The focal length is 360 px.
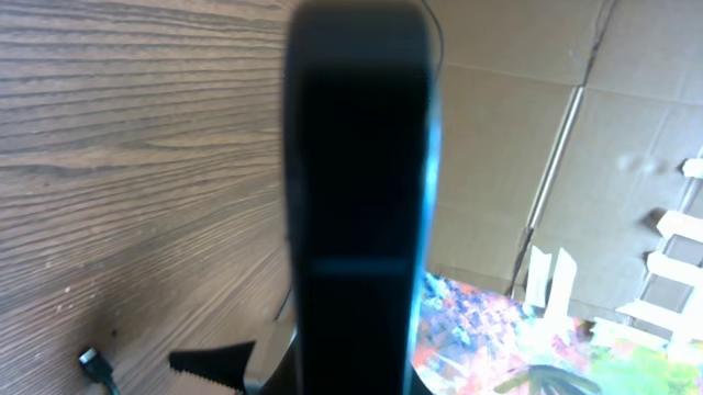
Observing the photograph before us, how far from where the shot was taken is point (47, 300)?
20.0 centimetres

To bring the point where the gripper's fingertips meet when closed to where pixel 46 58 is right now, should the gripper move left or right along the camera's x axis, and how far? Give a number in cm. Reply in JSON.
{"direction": "left", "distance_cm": 14.6}

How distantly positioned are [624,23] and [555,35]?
143mm

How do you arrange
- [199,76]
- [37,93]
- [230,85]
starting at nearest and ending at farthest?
[37,93]
[199,76]
[230,85]

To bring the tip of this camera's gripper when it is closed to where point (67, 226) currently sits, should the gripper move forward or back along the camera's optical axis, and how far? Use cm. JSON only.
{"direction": "forward", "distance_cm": 10.5}

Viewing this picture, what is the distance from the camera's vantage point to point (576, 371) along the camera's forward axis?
1.050m

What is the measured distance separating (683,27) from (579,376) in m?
0.951

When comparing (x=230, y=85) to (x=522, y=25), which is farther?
(x=522, y=25)

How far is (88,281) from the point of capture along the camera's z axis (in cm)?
22.1

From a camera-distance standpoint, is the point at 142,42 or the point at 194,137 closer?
the point at 142,42

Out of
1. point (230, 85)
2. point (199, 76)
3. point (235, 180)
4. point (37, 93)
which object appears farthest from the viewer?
point (235, 180)

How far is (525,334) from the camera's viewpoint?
1067 millimetres

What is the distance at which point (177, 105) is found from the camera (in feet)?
0.832

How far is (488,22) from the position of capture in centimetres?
90.4

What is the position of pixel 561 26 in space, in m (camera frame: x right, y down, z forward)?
(0.508, -0.417, 0.858)

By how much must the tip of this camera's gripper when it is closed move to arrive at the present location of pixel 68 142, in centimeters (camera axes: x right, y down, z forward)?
(-15.1, -6.4, 9.4)

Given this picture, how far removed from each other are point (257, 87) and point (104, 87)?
0.157m

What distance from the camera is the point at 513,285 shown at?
1032 millimetres

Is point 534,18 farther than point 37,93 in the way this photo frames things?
Yes

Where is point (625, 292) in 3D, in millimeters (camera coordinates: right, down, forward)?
(731, 252, 946)

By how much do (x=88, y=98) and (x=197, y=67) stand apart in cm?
8.6

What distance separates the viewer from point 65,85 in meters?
0.181

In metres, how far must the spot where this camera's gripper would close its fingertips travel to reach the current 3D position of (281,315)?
0.494

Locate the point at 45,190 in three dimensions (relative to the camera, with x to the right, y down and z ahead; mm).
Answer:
(-160, -4, 184)

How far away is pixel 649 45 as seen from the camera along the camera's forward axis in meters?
0.814

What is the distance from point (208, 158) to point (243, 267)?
154 millimetres

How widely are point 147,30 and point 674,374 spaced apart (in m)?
1.385
